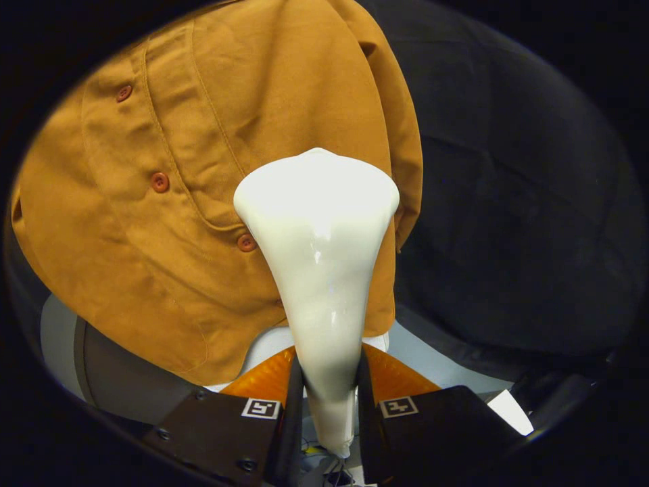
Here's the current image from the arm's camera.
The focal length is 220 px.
1. At what distance from the camera does the spot at pixel (x=171, y=206) appear in millimeters? Digits only.
119
2. From the camera, how far is the white garment steamer at (x=319, y=257) in millimeters? Digits only.
106
3. Depth reading at the spot at pixel (x=234, y=118) in millimeters? Digits only.
107
4. How far away from the viewer does the mustard-brown shirt at (x=190, y=176) sit in millimeters? Digits only.
115
5. What's the z-distance of the spot at pixel (x=410, y=249) from the camera in millimeters? Digits only.
706
6. The spot at pixel (x=301, y=89) — depth in millimeters? Digits only.
110
7. Tell me the distance between the camera and the spot at pixel (x=242, y=391). Measure in millimeters. Digits only.
72
